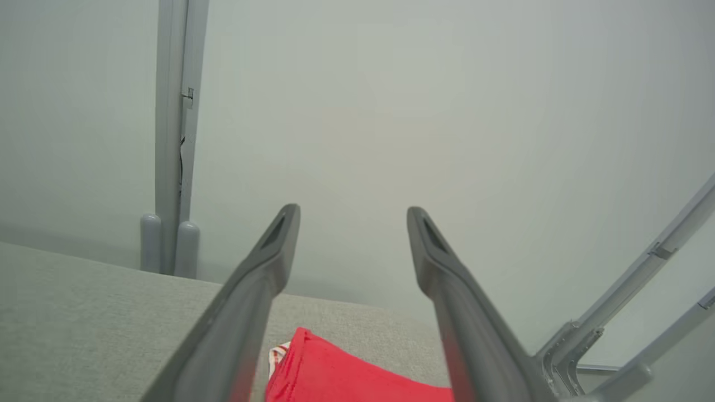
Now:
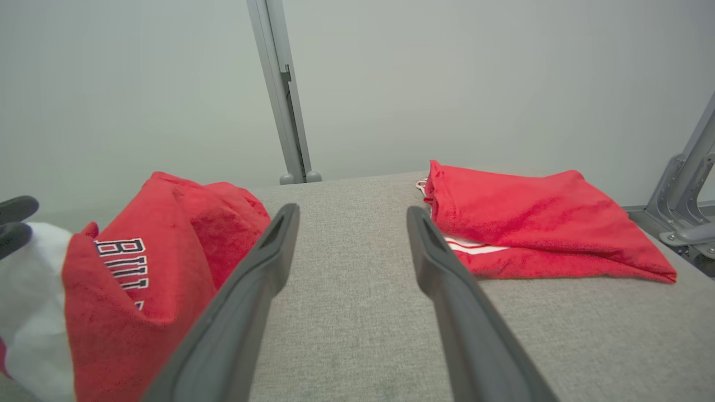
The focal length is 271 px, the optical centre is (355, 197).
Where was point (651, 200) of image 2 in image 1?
[539, 352]
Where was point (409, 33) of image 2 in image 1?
[354, 115]
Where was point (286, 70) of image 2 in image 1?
[188, 94]
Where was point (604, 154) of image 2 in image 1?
[510, 299]
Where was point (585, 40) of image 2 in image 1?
[526, 192]
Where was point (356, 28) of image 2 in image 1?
[293, 84]
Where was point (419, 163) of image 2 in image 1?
[325, 253]
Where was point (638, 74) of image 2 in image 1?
[562, 239]
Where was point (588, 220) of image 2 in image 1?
out of view
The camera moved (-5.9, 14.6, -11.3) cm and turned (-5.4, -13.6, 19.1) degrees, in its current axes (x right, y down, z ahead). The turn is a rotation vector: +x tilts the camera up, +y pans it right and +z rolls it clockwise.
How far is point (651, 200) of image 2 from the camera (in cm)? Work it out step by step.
In image 1: (539, 352)
Lens distortion: too large to triangulate
Depth ≈ 74.0 cm
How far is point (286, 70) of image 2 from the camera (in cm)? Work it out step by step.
In image 1: (188, 94)
Lens distortion: small
With the camera's turn undone = (188, 94) rotated by (5.4, 13.6, -19.1) degrees = (237, 124)
Disparity in y = 124 - 70 = 54 px
Pixels from centre = 124 - 197 = -73 px
Depth = (focal length · move down - pixels from centre · move ahead) / disparity = (271 · 14.6 - (-73) · (-11.3)) / 54 = (3956.6 - 824.9) / 54 = 3131.7 / 54 = 58.0 cm
